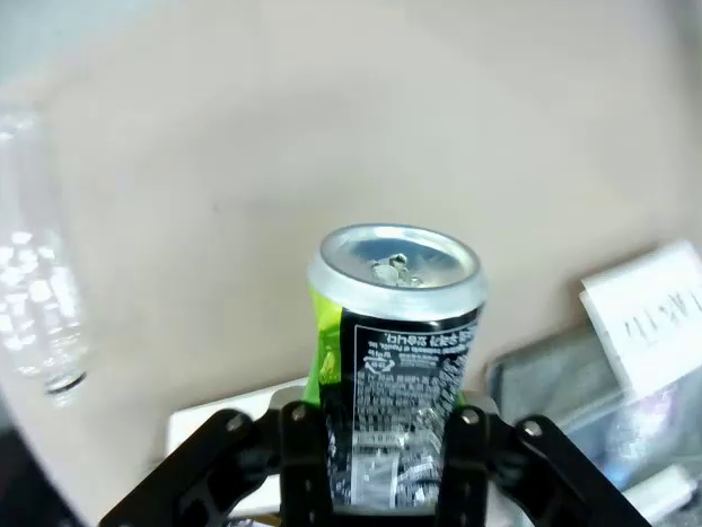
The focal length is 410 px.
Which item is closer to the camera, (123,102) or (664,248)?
(123,102)

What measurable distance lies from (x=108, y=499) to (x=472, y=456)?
1.504 feet

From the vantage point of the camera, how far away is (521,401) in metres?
0.272

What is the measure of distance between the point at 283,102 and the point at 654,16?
0.342 m

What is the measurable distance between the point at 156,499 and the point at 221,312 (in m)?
0.232

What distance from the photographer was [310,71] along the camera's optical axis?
25.8cm

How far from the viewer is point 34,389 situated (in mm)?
314

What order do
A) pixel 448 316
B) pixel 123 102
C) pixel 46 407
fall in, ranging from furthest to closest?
pixel 46 407
pixel 123 102
pixel 448 316

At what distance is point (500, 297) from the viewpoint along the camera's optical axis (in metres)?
0.311

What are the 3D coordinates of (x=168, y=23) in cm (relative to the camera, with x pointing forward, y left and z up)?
(24.1, 13.2, 17.5)

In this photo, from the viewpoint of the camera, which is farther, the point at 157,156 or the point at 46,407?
the point at 46,407

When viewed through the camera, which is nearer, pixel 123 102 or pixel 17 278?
pixel 123 102

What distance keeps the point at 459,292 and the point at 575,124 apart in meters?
0.262

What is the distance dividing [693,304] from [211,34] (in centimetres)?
42.1

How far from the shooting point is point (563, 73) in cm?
26.4

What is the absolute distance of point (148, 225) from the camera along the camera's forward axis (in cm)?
28.1

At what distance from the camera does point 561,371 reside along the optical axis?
0.277m

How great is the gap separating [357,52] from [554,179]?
17.6 cm

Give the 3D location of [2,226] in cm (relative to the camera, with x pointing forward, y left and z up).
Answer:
(27.0, 31.2, 3.5)

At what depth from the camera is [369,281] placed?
0.310 feet

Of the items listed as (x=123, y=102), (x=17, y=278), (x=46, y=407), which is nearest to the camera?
(x=123, y=102)

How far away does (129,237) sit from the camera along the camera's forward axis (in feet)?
0.927

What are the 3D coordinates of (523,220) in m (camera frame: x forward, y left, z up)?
(0.295, -0.132, 0.033)
